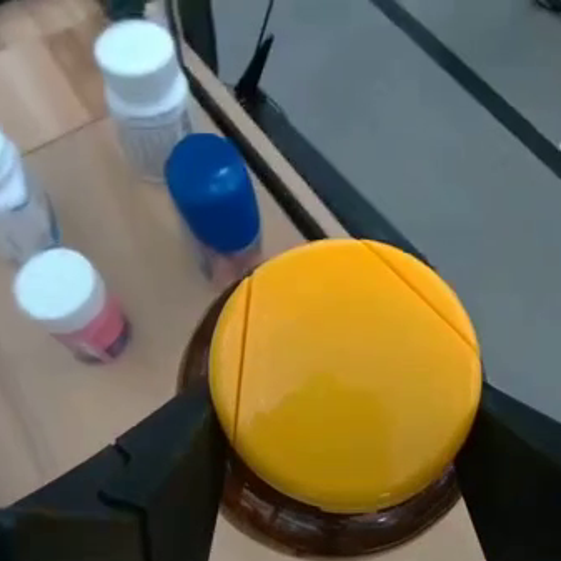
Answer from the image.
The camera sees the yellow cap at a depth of 9.3 cm.
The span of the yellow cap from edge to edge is 4.7 cm.
